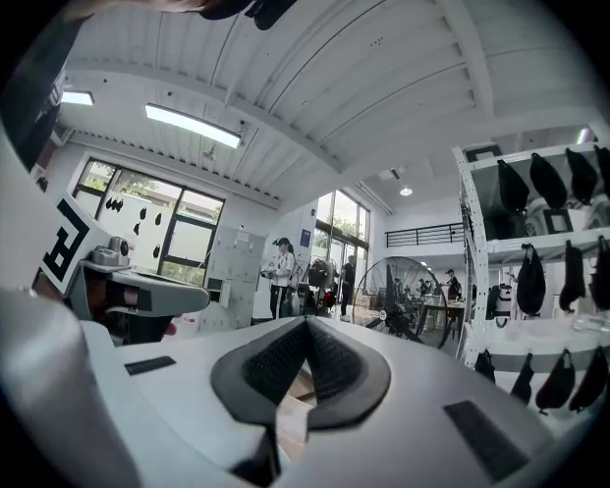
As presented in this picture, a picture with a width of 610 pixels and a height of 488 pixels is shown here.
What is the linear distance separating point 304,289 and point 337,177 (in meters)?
2.778

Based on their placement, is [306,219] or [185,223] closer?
[185,223]

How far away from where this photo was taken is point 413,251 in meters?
5.526

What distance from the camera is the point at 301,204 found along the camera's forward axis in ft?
10.075

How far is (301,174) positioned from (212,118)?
64.90 inches

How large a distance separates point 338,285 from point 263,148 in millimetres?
4114

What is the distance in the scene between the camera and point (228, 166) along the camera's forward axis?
8.014 feet

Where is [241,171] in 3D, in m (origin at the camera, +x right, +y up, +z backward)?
(-1.247, 1.417, -2.585)

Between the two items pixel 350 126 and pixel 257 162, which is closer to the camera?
pixel 350 126

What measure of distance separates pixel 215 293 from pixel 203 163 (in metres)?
2.472

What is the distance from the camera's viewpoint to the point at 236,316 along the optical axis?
2442 mm

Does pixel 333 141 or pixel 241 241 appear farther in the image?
pixel 241 241

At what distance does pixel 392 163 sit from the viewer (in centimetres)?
152.5

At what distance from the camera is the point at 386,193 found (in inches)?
219.41

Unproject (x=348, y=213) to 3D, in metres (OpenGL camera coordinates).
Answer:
(1.748, 1.234, -5.777)

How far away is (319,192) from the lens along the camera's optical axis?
8.410ft

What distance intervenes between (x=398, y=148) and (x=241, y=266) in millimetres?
3045

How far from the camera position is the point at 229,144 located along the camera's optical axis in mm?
1487

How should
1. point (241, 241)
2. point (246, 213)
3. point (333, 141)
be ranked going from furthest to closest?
point (246, 213)
point (241, 241)
point (333, 141)

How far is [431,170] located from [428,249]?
3.133 metres

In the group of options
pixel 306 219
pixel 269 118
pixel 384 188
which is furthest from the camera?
pixel 384 188

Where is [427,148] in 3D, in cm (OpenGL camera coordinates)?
(136.1, 105.8, -117.8)

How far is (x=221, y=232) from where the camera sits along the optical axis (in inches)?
97.13
